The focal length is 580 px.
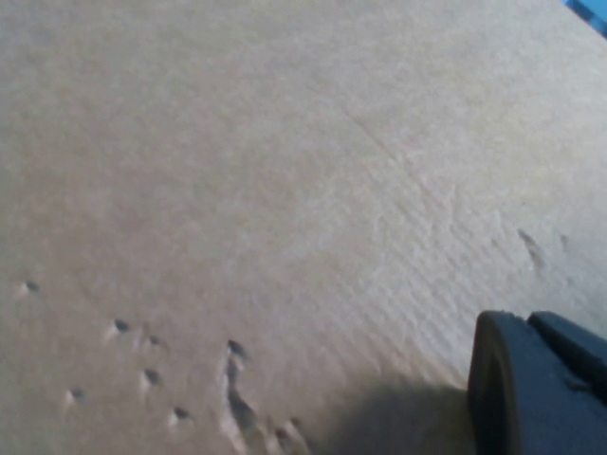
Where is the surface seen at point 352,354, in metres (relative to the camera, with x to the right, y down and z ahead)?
(0.010, 0.024, 0.113)

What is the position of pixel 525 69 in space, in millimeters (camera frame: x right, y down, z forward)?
(78, -56, 200)

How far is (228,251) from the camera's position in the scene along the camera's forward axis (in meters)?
0.118

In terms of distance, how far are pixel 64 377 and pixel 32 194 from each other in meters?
0.037

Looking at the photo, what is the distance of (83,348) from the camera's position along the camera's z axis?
98 millimetres

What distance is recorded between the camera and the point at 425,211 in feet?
0.471

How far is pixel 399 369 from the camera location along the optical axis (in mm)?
115

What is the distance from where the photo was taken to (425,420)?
4.35 inches

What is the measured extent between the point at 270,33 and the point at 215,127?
0.043 meters

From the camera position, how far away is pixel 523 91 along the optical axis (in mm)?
192

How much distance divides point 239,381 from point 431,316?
0.150 feet

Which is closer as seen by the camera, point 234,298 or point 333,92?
point 234,298

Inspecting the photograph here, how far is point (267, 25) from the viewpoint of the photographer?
0.541ft

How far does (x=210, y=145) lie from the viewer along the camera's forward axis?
13.2 centimetres

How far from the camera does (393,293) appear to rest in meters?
0.126

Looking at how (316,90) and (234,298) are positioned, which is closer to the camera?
(234,298)

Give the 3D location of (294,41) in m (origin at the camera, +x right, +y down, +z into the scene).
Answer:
(-0.001, -0.055, 0.165)

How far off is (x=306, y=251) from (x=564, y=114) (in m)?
0.118

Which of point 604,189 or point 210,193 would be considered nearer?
point 210,193

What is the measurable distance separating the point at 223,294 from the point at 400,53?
0.107 m

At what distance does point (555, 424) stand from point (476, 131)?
0.115 metres
